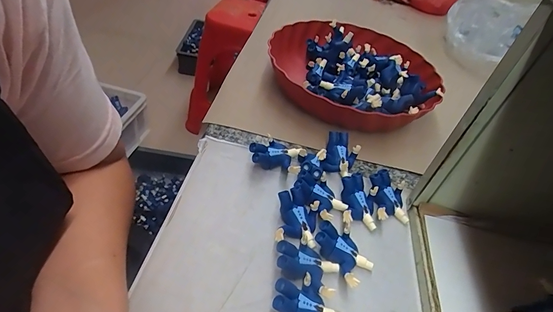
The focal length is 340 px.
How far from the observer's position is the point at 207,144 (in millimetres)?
373

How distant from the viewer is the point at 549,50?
21.6cm

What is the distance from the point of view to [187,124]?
4.823ft

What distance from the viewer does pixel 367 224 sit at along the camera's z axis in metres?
0.331

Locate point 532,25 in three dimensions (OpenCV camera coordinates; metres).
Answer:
(0.171, -0.087, 0.223)

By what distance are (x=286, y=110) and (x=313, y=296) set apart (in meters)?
0.257

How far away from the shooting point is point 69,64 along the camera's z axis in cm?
23.2

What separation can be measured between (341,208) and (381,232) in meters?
0.045

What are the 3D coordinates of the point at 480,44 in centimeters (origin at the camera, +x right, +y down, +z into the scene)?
(37.1, -20.3, 60.9)

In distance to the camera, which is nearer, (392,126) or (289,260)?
(289,260)

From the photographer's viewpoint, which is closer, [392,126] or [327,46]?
[392,126]

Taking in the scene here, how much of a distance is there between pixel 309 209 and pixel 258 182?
66 mm

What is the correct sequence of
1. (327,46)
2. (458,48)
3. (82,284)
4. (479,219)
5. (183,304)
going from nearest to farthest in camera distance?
(82,284), (183,304), (479,219), (327,46), (458,48)

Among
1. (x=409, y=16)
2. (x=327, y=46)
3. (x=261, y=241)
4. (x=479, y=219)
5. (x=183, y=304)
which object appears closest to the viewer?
(x=183, y=304)

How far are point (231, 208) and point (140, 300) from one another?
112 millimetres

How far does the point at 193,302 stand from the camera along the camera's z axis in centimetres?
25.5

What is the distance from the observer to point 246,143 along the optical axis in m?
0.386

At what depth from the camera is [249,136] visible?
39.3 centimetres

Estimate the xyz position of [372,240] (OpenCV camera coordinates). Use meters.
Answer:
(0.092, 0.081, 0.323)

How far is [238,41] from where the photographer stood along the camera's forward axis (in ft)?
3.824

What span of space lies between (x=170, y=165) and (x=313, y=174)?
3.218 ft
